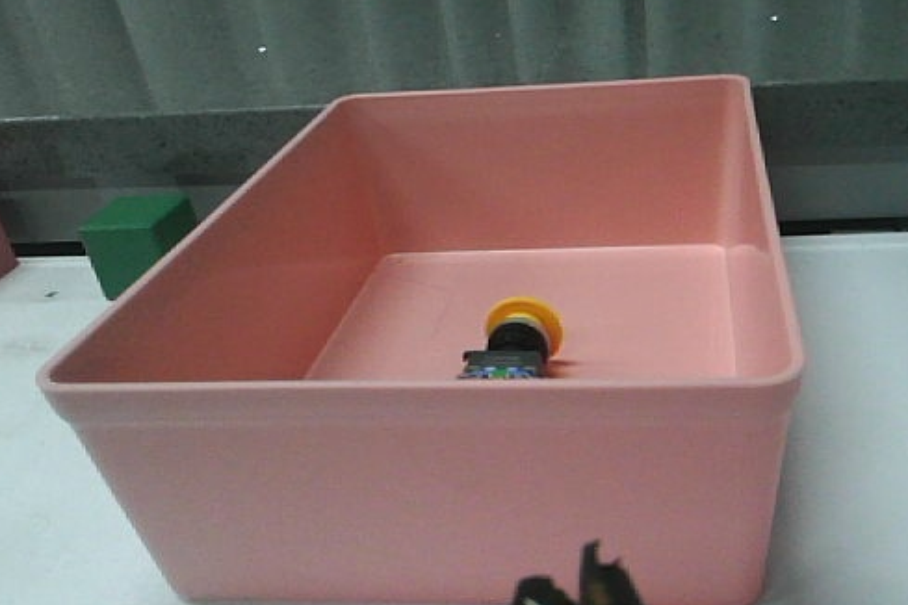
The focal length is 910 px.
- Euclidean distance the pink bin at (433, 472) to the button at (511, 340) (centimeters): 14.4
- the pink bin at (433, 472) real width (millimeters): 237
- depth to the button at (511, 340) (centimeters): 42.5
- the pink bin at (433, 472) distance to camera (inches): 11.5
